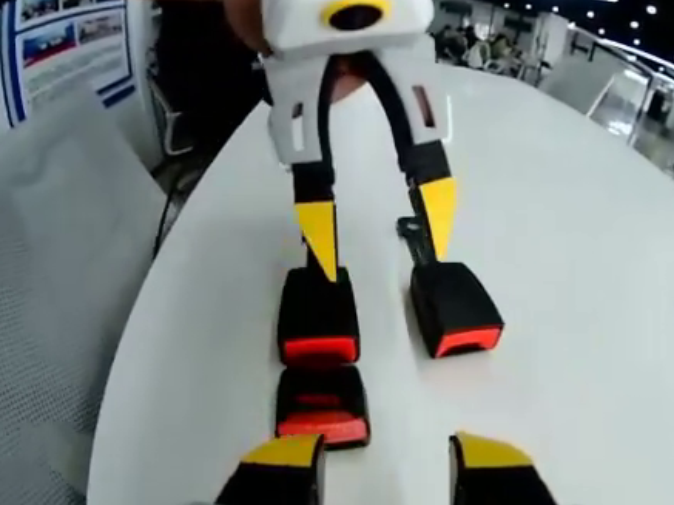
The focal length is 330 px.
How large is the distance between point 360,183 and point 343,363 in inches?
9.60

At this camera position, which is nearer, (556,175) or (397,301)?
(397,301)

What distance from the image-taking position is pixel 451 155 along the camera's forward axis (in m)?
0.454

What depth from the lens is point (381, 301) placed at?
24.1cm

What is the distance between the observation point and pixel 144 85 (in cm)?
170.9

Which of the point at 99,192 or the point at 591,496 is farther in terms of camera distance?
the point at 99,192

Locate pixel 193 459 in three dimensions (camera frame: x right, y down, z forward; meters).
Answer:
(-0.089, 0.117, 0.150)

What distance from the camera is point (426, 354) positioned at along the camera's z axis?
205 mm

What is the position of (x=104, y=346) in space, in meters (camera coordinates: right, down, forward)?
(-0.206, 0.073, 0.223)

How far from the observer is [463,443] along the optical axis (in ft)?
0.290

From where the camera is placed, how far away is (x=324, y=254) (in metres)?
0.179

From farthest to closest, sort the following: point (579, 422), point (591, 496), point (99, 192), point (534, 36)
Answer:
point (534, 36), point (99, 192), point (579, 422), point (591, 496)

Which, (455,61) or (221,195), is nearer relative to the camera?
(221,195)

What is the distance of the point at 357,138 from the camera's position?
0.490 meters

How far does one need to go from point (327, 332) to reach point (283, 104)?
130 millimetres

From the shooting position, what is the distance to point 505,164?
0.450 meters

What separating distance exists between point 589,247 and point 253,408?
0.384 metres

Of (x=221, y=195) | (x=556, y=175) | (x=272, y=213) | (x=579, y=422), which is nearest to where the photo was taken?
(x=579, y=422)

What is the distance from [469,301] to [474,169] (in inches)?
11.48

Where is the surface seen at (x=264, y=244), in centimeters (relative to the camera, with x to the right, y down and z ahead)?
(-6.6, -0.8, 29.4)

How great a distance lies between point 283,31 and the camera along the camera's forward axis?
0.428 ft

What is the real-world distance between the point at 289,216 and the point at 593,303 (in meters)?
0.312

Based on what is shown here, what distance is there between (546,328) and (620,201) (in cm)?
41.0
